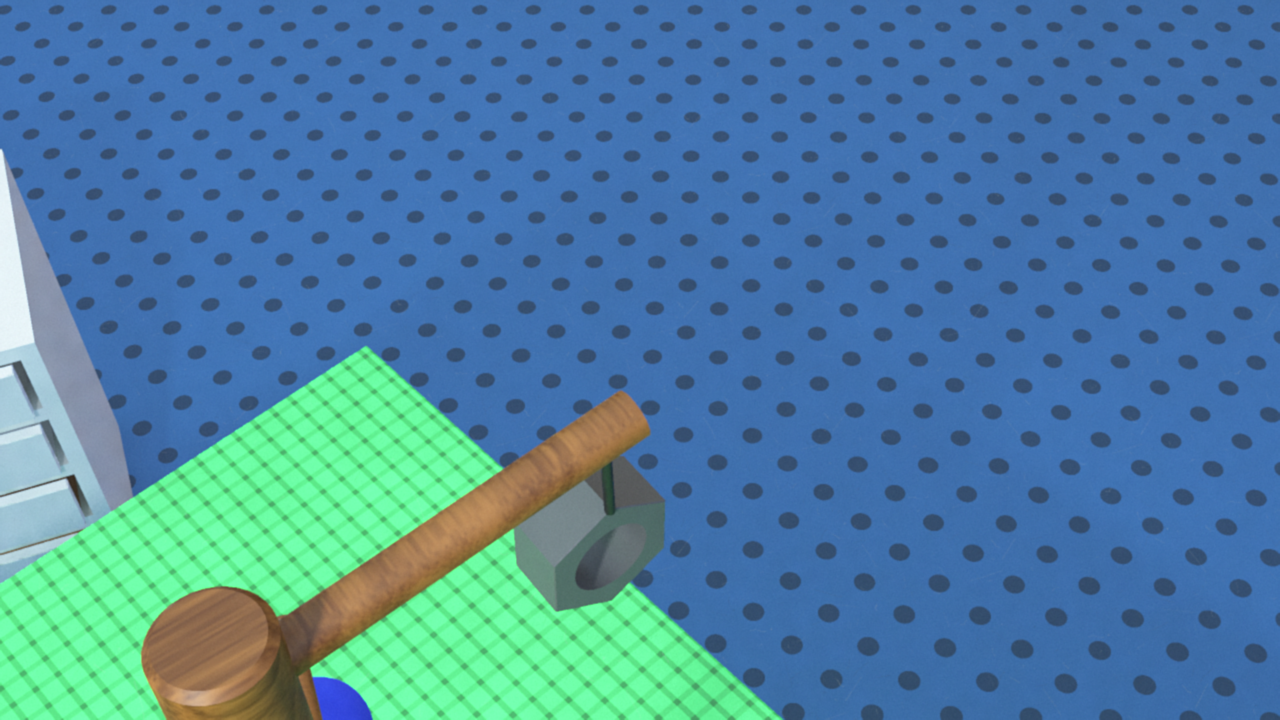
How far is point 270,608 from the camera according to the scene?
32.8 centimetres

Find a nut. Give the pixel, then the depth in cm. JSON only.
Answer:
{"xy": [579, 527], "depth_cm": 38.3}

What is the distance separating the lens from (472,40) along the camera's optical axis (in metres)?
2.349

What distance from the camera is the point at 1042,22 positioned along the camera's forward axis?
233.9 centimetres

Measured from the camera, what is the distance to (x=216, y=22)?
2393mm

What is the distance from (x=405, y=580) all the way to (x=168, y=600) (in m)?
0.630

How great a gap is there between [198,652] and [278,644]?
0.015 m

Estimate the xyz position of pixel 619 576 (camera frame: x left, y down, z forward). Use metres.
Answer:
(0.005, 0.052, 0.404)

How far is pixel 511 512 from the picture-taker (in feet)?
1.144

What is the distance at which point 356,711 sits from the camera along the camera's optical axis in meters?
0.588

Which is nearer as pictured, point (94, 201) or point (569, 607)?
point (569, 607)

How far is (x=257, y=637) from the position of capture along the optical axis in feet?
1.055

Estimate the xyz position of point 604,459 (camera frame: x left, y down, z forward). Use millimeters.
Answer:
(8, 21, 356)

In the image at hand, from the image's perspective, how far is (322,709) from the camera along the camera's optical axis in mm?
581

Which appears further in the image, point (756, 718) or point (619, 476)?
point (756, 718)

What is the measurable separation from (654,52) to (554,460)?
201.9cm

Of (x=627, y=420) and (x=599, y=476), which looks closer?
(x=627, y=420)

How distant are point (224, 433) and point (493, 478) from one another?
160.8cm
